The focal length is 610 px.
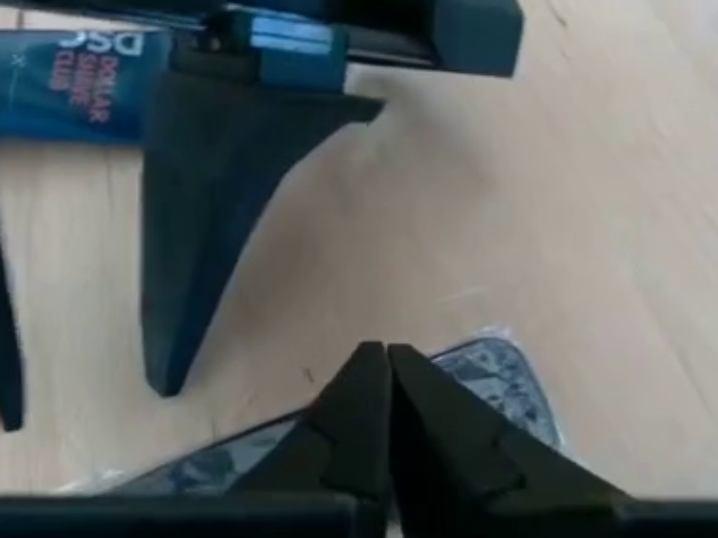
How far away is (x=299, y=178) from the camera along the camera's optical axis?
0.168 metres

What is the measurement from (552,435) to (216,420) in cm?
7.4

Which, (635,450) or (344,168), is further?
(344,168)

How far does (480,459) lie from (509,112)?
0.421 ft

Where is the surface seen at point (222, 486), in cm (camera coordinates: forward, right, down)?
(13.1, -3.0, 4.7)

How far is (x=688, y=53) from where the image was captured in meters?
0.180

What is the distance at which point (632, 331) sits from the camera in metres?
0.144

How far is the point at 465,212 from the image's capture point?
0.160m

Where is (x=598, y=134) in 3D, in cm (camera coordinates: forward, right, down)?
(16.9, 6.5, -3.6)

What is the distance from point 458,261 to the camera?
0.505 feet

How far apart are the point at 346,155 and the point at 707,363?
102 millimetres

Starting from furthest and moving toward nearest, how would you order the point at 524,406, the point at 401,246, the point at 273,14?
the point at 401,246 > the point at 524,406 > the point at 273,14

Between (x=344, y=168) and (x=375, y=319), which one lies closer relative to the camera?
(x=375, y=319)

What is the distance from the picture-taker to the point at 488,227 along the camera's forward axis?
158 mm

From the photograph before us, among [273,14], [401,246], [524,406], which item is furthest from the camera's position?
[401,246]

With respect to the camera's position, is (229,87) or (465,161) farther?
(465,161)

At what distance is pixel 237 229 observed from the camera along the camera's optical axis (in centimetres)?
12.7

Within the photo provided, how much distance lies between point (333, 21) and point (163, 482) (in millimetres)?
105

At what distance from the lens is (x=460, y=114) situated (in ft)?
0.573

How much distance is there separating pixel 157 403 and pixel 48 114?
89mm

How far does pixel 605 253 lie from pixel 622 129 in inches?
1.57

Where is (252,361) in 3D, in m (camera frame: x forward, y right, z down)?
(0.145, -0.026, 0.022)

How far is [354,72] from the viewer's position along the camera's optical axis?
184 millimetres
